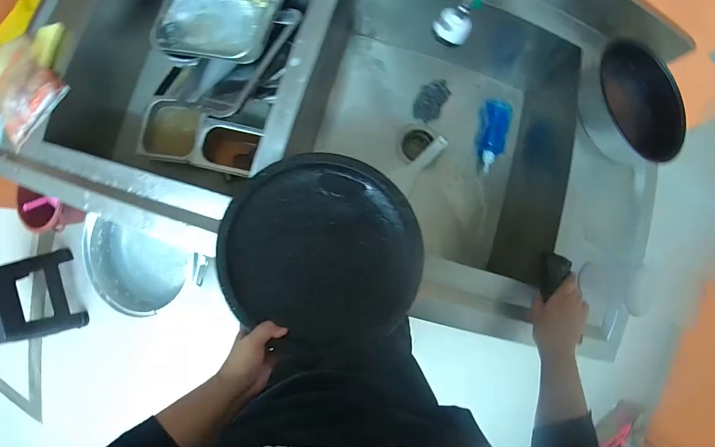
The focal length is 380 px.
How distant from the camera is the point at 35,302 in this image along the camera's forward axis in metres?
1.24

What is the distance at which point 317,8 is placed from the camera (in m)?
0.59

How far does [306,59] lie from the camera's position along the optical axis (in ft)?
1.96

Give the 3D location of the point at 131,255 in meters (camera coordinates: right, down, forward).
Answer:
(-0.857, 0.123, 1.246)

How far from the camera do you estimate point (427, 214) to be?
0.94m

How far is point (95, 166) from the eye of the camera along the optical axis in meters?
0.58

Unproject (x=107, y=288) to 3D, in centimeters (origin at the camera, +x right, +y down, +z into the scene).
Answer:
(-89.7, 23.5, 112.7)

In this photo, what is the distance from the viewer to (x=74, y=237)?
129.8 centimetres

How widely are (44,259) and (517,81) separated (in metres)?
1.97

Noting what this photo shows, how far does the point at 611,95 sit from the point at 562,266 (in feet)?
1.12

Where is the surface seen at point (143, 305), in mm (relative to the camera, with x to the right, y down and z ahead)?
(-776, 299, 1194)

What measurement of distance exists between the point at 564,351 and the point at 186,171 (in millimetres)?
845

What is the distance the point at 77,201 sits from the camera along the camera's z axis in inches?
21.53

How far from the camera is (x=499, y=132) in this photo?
34.04 inches

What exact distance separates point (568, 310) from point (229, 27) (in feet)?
2.97

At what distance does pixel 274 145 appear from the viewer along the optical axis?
59.4 cm
